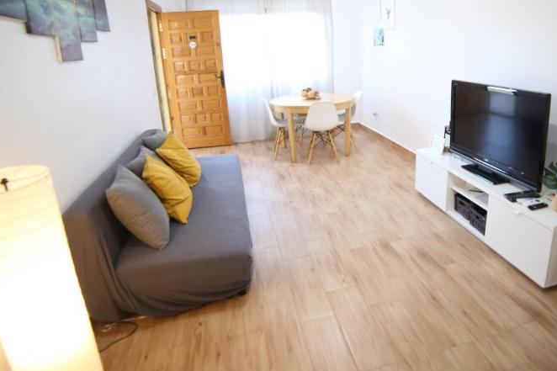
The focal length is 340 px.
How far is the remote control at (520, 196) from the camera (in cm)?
231.8
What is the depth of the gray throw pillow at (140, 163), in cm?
233.6
